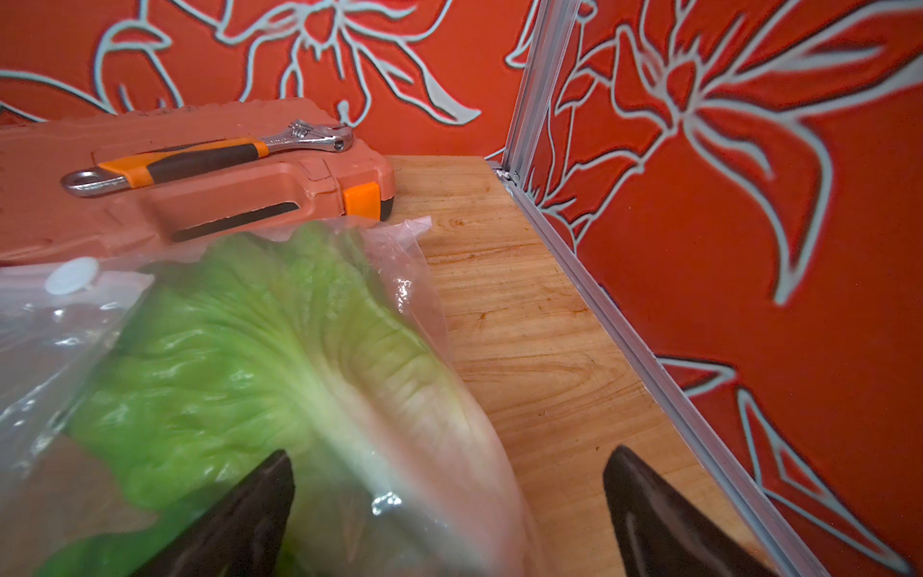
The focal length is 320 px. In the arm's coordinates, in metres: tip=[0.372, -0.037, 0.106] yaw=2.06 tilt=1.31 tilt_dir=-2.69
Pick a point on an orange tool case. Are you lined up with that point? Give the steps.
Orange tool case: at (293, 187)
Spot straight below the gripper: (425, 546)
Gap right in the image ≈ -0.133 m
Gap up in the image ≈ 0.222 m
Image right, in the arm's axes = (cos(yaw), sin(yaw)) = (cos(2.06), sin(2.06)) = (-0.470, 0.883)
Image up, in the arm's axes = (-sin(yaw), cos(yaw)) = (-0.883, -0.470)
Move = gap right × image right + gap up × image up = -0.133 × (-0.470, 0.883) + 0.222 × (-0.883, -0.470) = (-0.134, -0.222) m
Target = tip + move = (0.372, -0.037) + (-0.134, -0.222) = (0.238, -0.259) m
Distance to move = √((-0.134)² + (-0.222)²) = 0.259 m
Lined up (within 0.02 m)? 0.259 ≥ 0.02, so no
